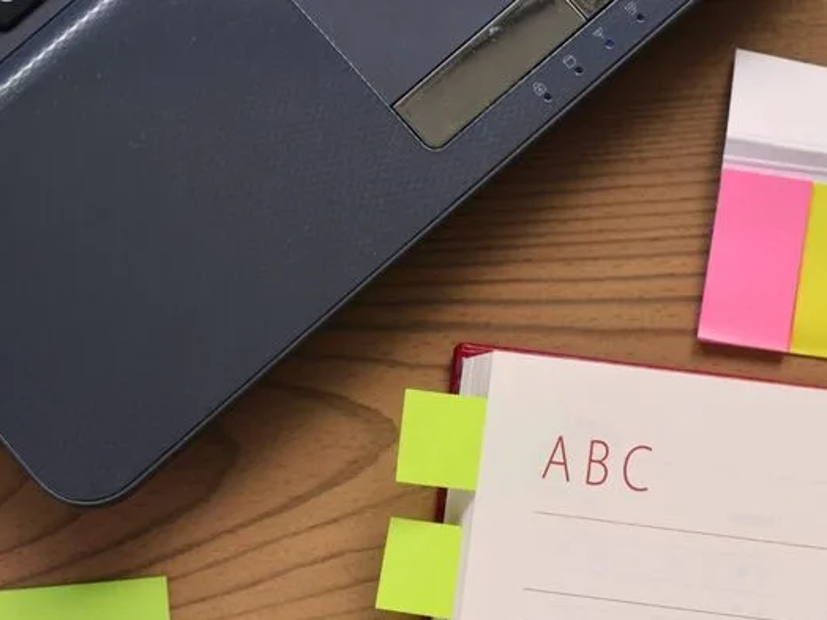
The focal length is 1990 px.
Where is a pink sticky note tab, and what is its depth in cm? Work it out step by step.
Pixel: (755, 261)
Edges: (742, 344), (767, 175)
Span in the image = sqrt((767 - 742)**2 + (344 - 175)**2) = 171 px
True span ~ 4.0 cm
Depth = focal length * true span / span in the image = 1990 * 4.0 / 171 = 46.5 cm
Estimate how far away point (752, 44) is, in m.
0.466
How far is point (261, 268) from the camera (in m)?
0.437
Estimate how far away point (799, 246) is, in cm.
46.0
